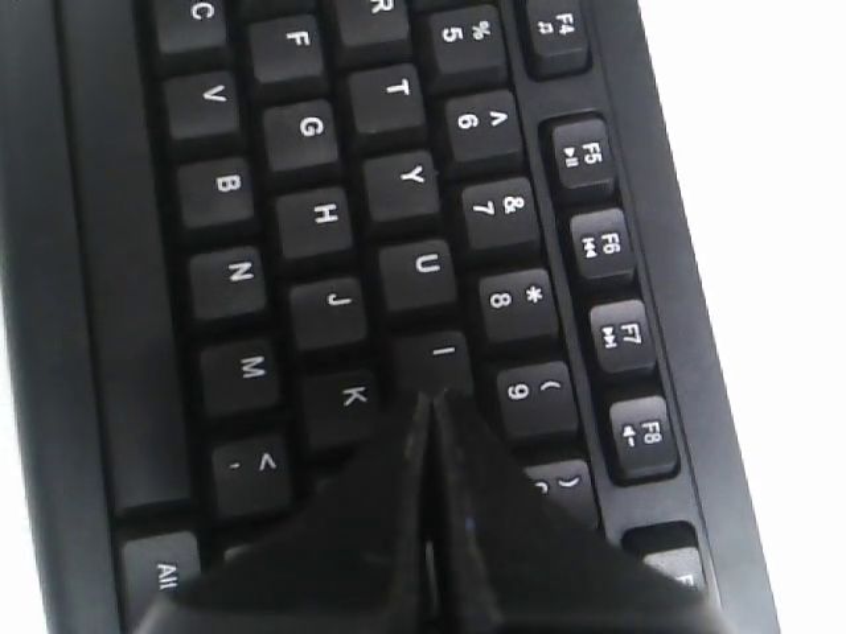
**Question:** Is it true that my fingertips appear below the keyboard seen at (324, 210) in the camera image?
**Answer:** Yes.

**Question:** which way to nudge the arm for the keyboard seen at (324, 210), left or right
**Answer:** Left.

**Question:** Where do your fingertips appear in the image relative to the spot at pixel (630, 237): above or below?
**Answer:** Below.

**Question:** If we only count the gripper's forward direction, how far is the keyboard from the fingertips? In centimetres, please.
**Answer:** 3.0 cm.

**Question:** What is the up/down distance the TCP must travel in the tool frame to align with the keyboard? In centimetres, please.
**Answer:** 4.3 cm up.

